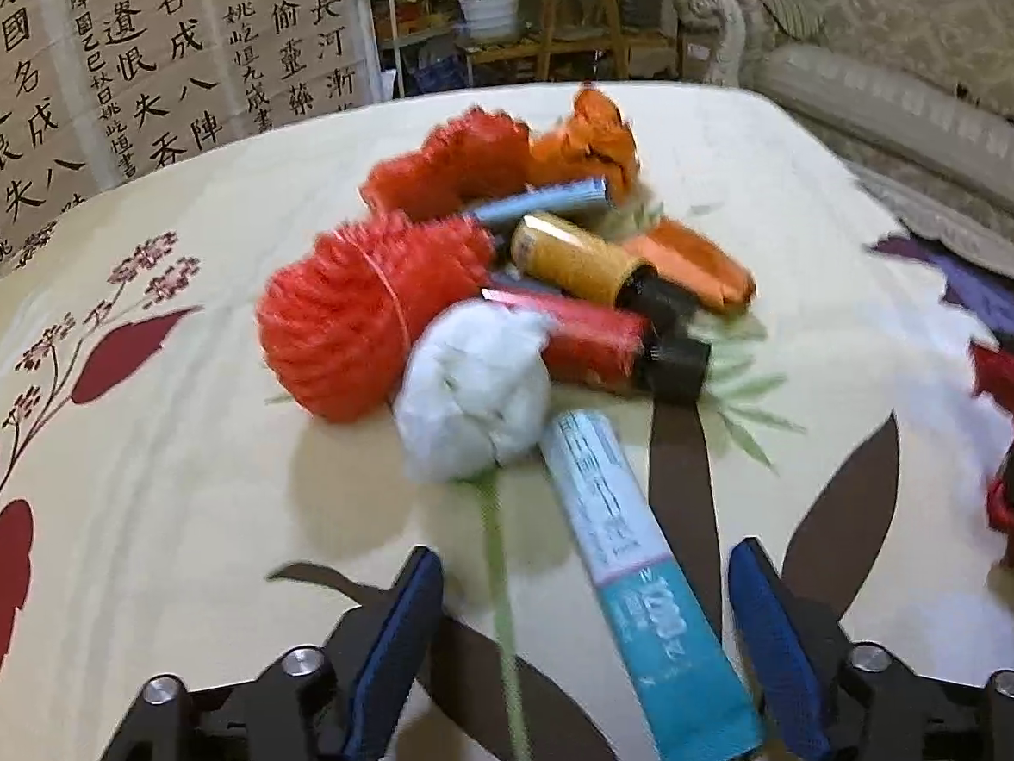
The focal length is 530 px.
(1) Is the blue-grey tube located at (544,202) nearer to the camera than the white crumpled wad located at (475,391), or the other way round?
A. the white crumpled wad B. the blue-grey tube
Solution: A
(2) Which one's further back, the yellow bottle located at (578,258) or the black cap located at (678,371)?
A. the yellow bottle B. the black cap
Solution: A
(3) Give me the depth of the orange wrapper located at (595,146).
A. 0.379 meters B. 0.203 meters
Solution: B
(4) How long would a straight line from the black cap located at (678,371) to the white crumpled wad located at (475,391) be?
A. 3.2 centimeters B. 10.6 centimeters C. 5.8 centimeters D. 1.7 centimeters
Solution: C
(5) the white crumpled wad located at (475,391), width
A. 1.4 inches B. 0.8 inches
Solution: A
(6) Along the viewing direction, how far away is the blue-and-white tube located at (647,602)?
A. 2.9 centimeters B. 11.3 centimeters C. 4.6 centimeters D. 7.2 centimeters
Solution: B
